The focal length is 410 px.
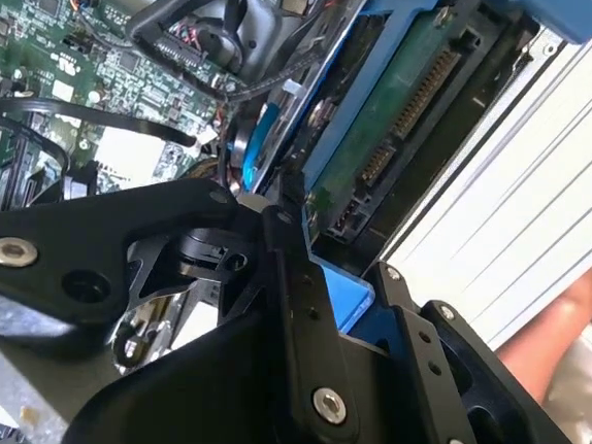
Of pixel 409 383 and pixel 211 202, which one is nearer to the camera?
pixel 409 383

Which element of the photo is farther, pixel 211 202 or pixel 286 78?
pixel 286 78

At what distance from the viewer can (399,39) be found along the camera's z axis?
144 mm

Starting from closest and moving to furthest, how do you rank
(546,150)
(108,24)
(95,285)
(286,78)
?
(95,285) < (286,78) < (108,24) < (546,150)

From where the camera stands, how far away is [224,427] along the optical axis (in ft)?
0.20

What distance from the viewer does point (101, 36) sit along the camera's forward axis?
0.28 meters

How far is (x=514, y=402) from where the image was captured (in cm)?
8.9

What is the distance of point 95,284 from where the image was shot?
68 millimetres

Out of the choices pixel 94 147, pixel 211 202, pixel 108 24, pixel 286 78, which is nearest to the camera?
pixel 211 202

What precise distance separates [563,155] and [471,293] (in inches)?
6.34

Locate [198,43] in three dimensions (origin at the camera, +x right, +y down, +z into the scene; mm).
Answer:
(-69, -126, 288)

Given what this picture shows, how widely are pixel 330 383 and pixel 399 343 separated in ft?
0.10

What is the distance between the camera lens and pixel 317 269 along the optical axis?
97mm

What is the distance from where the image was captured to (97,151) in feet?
1.06

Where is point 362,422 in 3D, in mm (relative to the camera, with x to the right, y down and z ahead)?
(12, 36, 73)

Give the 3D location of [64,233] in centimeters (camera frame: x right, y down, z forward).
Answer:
(-4.1, 0.2, 7.3)

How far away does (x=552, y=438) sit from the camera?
3.27 inches

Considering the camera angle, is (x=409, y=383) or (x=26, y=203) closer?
(x=409, y=383)

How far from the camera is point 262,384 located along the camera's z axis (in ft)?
0.23

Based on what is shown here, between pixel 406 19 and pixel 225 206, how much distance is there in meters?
0.09

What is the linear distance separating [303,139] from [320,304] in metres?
0.12

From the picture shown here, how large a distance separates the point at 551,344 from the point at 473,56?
1.762ft

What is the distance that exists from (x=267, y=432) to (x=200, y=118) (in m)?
0.29
